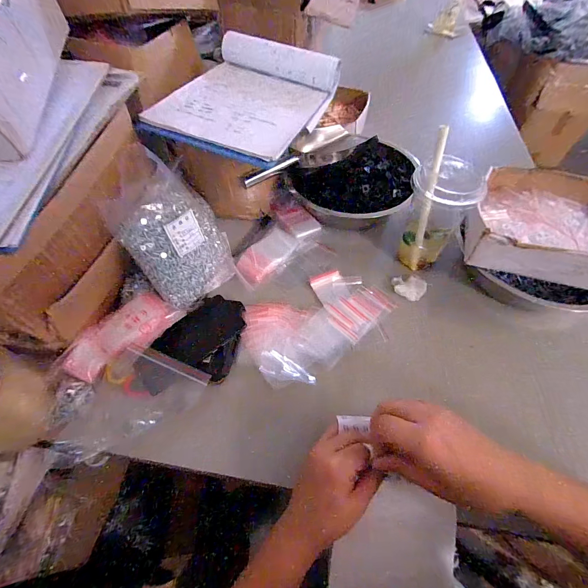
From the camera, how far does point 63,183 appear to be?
0.339 metres

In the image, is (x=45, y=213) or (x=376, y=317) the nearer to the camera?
(x=45, y=213)

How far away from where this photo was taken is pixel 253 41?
552 millimetres

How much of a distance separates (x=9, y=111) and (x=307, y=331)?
0.406 meters

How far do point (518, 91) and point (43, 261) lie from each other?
162.9cm

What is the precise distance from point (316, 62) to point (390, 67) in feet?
2.954

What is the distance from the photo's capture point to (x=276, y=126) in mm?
483

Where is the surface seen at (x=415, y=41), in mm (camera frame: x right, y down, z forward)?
(470, -976, 1193)

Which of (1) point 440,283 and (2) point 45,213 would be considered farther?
(1) point 440,283

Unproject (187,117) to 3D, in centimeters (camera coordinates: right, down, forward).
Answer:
(-15.7, -26.0, 45.5)

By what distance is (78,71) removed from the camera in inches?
15.76

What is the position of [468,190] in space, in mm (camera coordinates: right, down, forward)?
(229, -136, 407)

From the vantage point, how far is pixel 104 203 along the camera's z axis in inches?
15.04

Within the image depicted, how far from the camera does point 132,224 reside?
400 mm

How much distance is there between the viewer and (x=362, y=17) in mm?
1294

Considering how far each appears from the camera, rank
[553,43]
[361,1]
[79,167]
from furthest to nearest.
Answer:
[361,1] → [553,43] → [79,167]

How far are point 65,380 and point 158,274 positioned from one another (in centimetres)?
17.4

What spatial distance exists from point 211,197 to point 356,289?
0.303m

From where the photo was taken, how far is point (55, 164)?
0.338 m

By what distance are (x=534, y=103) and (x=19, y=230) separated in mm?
1617

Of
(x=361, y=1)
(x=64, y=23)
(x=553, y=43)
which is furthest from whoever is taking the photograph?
(x=361, y=1)

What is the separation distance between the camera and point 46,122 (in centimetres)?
35.3
